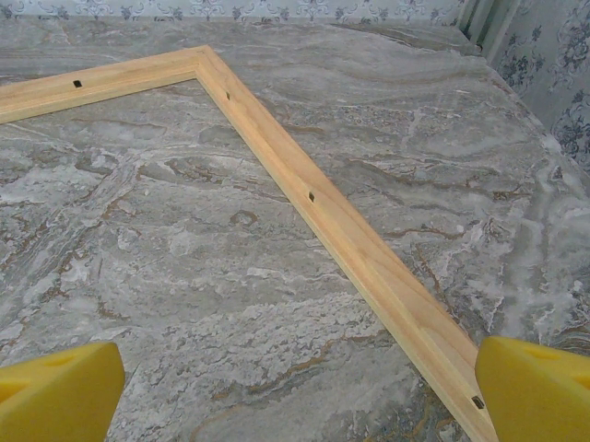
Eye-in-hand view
Q: Estimate, in the real 3D scene, the distance from the point at (416, 294) to the point at (391, 150). Give it in centimeters. Roughly is fine. Number only.
A: 12
Q: Give the 3D distance separating the point at (550, 94) and the point at (484, 150). Give it in centimeters. Roughly is fine. Number only.
A: 16
Q: Depth estimate for the point at (484, 150), please. Give it in centimeters. Roughly is fine. Number only.
A: 26
Q: is the point at (312, 246) behind the point at (550, 116) depth-wise
A: No.
Q: Taking the point at (416, 294) as the reference, how far behind it is the point at (550, 94) in depth, in centimeters? Roughly is fine. Number only.
A: 18
Q: How far is the point at (312, 246) to the point at (443, 228), in centimeters? Roughly is fine. Number only.
A: 8
Q: Which is nearer to us in this shot, the point at (443, 228) or the point at (391, 150)?
A: point at (443, 228)
